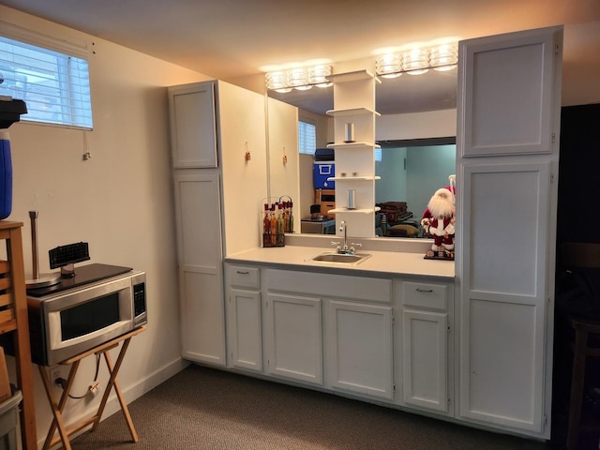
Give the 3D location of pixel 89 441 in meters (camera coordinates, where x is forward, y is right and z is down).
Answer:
(2.39, -1.20, 1.23)

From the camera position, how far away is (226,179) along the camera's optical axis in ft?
9.61

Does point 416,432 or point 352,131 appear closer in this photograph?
point 416,432

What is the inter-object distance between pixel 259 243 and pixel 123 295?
4.48ft

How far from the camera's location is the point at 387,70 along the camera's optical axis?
2.92 meters

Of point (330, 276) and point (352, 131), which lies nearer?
point (330, 276)

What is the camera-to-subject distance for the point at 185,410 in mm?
2689

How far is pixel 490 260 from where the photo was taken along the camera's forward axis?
7.23 ft

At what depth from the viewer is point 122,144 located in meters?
2.69

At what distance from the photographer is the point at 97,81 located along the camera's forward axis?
250 cm

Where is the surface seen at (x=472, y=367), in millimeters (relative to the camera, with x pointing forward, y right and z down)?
(2281, 940, 772)

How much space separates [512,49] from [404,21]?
23.1 inches

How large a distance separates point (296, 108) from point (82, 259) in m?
1.97

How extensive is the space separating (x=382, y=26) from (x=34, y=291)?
7.36 feet

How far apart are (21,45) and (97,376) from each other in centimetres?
189

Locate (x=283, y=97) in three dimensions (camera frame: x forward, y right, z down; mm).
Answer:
(3406, -133, -1031)

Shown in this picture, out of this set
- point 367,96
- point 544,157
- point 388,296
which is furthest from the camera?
point 367,96

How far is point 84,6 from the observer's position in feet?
6.70

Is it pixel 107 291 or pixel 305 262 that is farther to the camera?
pixel 305 262

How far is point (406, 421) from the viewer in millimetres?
2510

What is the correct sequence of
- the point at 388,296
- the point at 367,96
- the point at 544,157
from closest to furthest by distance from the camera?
the point at 544,157, the point at 388,296, the point at 367,96

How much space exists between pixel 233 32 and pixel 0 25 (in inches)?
45.1

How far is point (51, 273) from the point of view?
2.19 metres
